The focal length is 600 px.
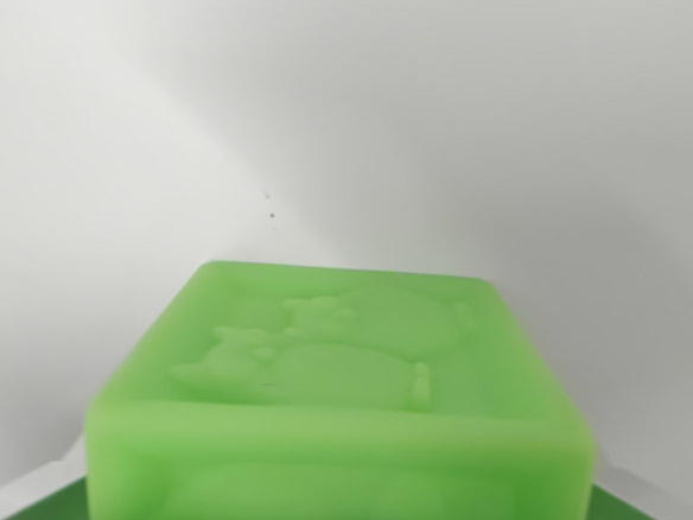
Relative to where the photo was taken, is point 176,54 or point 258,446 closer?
point 258,446

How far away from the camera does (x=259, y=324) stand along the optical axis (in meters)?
0.090

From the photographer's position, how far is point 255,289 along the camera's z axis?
101mm

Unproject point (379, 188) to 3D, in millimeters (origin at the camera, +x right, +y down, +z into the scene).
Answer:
(6, -13, 108)

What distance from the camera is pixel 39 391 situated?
0.395 feet

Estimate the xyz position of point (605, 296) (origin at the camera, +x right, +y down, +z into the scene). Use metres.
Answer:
(0.049, 0.007, 0.113)

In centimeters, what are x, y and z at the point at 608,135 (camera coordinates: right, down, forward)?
(4.5, -2.2, 10.5)

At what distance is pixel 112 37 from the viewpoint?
0.102 metres

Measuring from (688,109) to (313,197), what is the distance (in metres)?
0.066

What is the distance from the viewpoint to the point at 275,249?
112 millimetres

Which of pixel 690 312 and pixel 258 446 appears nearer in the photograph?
pixel 258 446

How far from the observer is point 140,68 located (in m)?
0.104

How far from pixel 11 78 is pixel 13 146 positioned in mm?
11

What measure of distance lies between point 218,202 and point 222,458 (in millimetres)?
53

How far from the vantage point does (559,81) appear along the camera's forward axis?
0.103m

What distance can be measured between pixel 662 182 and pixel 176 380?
0.088 meters

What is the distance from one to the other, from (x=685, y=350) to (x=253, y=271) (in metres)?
0.084

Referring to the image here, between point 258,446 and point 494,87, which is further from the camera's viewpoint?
point 494,87

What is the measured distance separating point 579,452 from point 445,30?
6.9 cm

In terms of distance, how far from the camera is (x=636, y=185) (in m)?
0.107

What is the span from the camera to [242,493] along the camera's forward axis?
0.230 feet
